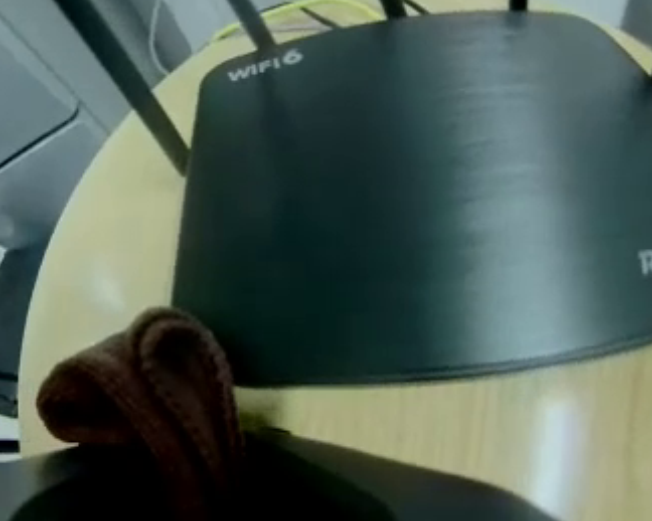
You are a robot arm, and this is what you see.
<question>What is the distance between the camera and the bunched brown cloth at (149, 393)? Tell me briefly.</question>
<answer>Along the camera's viewing axis, the bunched brown cloth at (149, 393) is 6.6 cm out.</answer>
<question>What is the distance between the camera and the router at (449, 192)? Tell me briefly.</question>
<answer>Along the camera's viewing axis, the router at (449, 192) is 10.3 cm out.</answer>
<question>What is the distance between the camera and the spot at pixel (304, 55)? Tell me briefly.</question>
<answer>Along the camera's viewing axis, the spot at pixel (304, 55) is 14.4 cm out.</answer>
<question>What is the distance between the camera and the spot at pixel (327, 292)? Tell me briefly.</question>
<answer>Along the camera's viewing axis, the spot at pixel (327, 292) is 9.1 cm out.</answer>
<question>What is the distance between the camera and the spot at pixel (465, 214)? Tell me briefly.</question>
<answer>Along the camera's viewing axis, the spot at pixel (465, 214) is 9.9 cm out.</answer>
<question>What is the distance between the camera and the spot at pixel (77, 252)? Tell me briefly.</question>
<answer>Along the camera's viewing axis, the spot at pixel (77, 252) is 16.5 cm out.</answer>
